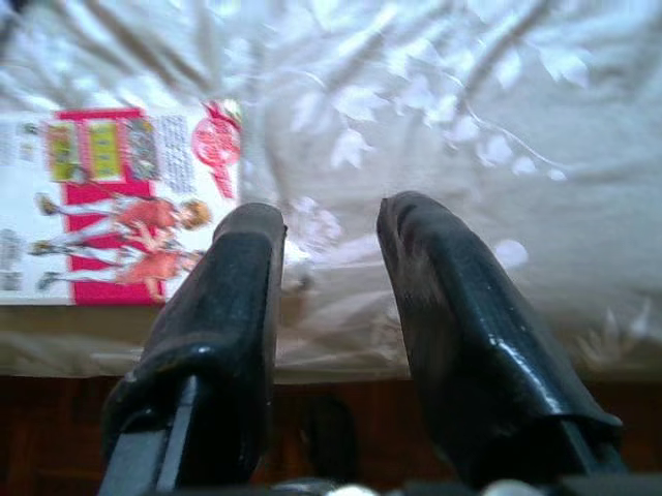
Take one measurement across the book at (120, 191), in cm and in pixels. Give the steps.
Physical size ≈ 14.8 cm
Edges: (120, 109), (120, 304)
Size in the image = 304 − 109 = 195 px
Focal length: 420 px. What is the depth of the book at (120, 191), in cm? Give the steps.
Depth = focal length × physical size / size in the image = 420 × 14.8 / 195 = 31.9 cm
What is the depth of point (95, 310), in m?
0.308
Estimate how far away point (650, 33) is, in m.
0.316
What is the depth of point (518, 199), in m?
0.303
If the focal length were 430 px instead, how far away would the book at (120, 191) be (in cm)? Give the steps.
Depth = focal length × physical size / size in the image = 430 × 14.8 / 195 = 32.6 cm
